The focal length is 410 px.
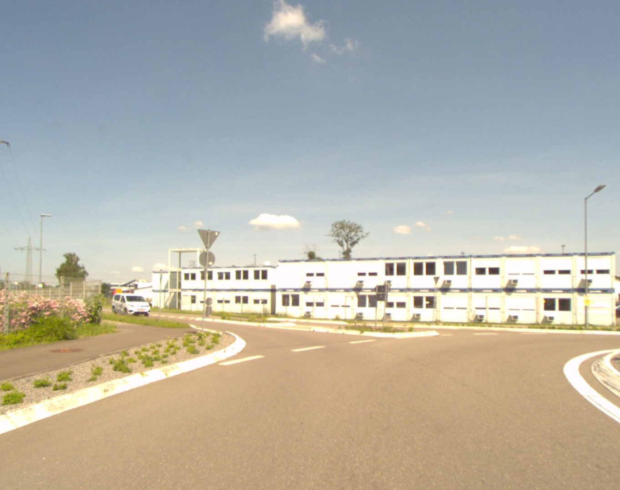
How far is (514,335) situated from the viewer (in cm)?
1859

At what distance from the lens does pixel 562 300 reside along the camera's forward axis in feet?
114

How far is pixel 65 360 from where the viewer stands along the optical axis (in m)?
9.40

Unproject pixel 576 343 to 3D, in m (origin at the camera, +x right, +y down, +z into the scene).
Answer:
(9.79, 3.66, 15.12)

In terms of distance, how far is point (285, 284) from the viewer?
39.4 m

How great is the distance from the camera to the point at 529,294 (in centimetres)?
3237

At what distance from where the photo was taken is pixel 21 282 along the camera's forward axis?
1193 cm

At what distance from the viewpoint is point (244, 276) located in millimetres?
48659

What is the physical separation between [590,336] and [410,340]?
1002cm

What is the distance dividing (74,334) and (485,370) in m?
12.0

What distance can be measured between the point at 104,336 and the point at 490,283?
28.9m

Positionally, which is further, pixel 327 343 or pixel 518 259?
pixel 518 259

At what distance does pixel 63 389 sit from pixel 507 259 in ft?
109

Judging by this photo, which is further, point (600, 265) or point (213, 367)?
point (600, 265)

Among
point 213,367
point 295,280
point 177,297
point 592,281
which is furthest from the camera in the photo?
point 177,297

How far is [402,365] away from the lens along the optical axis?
924 centimetres

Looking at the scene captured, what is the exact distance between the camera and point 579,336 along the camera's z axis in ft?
63.6

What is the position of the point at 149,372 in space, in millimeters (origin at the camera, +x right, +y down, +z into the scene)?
(-3269, 2590, 8091)

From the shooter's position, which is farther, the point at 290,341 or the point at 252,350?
the point at 290,341

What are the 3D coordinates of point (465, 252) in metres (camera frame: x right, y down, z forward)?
(13.45, 0.76, 36.20)

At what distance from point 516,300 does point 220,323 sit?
23072mm

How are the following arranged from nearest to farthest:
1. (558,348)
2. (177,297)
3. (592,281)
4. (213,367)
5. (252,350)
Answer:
(213,367), (252,350), (558,348), (592,281), (177,297)

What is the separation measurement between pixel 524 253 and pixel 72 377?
33.2m
